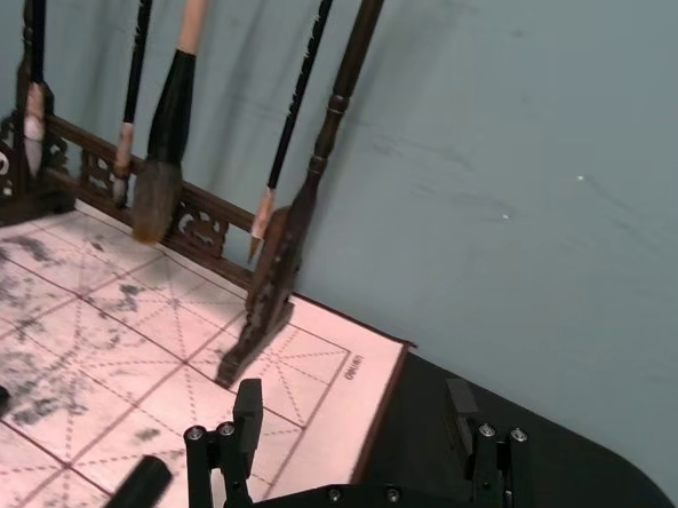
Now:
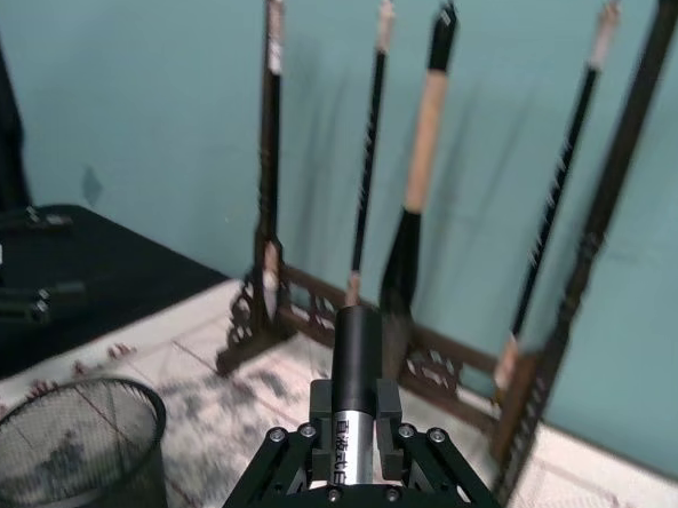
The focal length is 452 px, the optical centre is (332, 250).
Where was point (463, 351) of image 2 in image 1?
[229, 213]
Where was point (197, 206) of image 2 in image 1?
out of view
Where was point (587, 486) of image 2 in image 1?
[328, 342]
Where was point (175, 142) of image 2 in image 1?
out of view
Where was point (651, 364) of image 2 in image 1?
[391, 245]
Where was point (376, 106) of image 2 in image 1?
out of view
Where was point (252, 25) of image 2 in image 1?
out of view
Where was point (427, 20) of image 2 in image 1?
out of view
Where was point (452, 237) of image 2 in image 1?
[242, 120]
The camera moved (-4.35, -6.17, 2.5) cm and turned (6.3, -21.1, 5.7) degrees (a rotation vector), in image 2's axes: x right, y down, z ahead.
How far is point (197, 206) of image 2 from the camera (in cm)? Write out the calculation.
Match in image 1: out of view, so can't triangulate
Estimated depth: about 60.7 cm
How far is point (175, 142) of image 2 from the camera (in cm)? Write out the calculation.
Match in image 1: out of view, so can't triangulate
Estimated depth: about 59.6 cm
